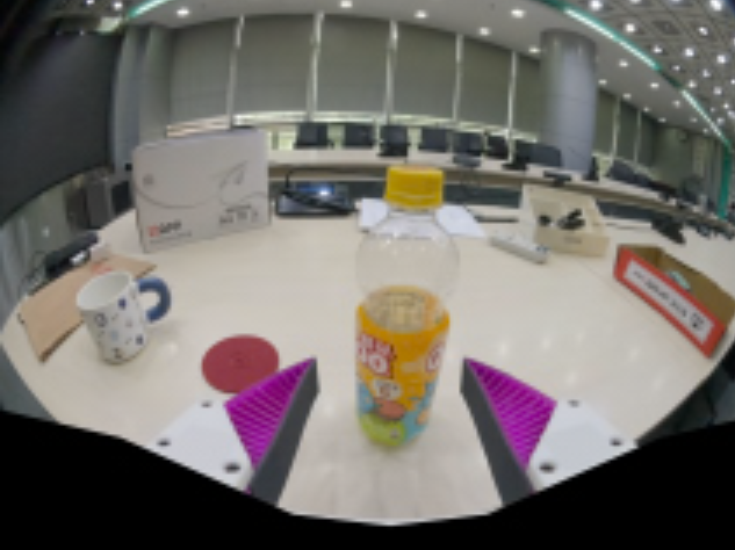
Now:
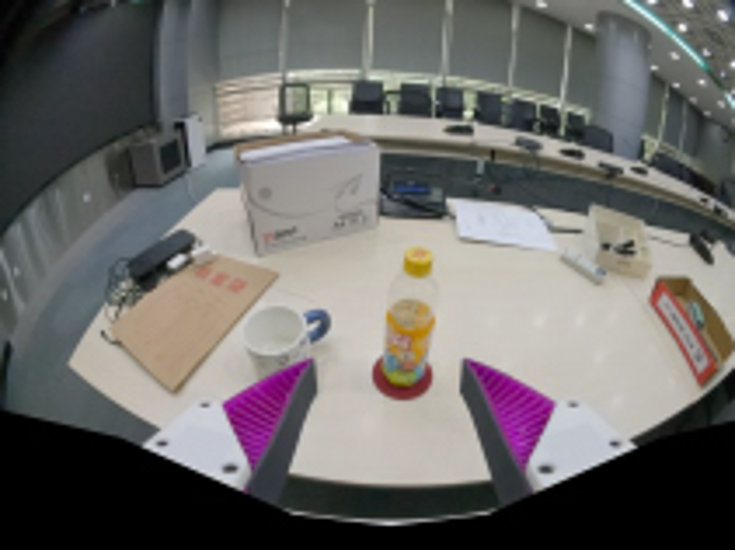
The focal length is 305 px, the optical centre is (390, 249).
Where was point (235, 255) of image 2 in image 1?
[125, 253]
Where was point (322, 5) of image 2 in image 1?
[269, 45]
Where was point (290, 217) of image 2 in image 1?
[174, 209]
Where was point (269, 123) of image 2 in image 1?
hidden
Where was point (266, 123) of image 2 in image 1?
hidden
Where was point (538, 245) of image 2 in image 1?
[461, 232]
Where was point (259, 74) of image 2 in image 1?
[209, 117]
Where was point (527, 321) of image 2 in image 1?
hidden
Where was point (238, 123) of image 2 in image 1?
hidden
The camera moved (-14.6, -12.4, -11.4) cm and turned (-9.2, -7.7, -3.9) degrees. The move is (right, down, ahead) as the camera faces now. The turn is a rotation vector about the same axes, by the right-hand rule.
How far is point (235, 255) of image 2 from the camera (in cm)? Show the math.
Match in image 1: (125, 253)
Lens distortion: too large to triangulate
Depth by eye ≈ 66.1 cm
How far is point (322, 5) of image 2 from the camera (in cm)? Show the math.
Match in image 1: (269, 45)
Lens distortion: too large to triangulate
Depth by eye ≈ 368.9 cm
